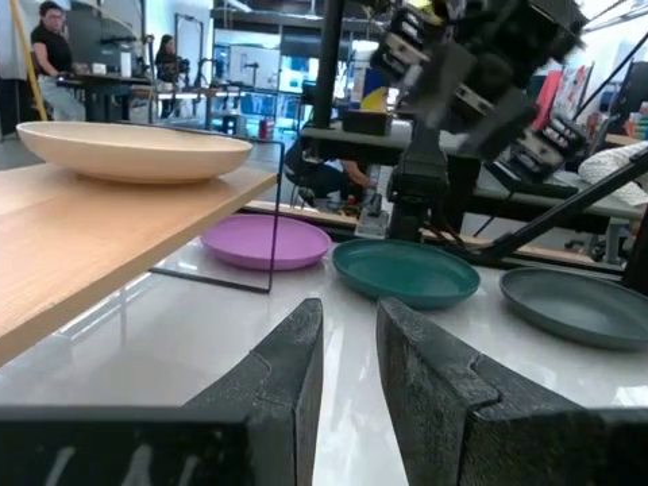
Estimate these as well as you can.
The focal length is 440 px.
depth to point (10, 100): 4448 mm
point (151, 326) camera distance: 438 mm
point (361, 155) camera distance: 1059 mm
depth of point (494, 42): 348 mm
point (33, 396) vs point (546, 262) farther: Point (546, 262)
range to point (276, 373): 67 mm
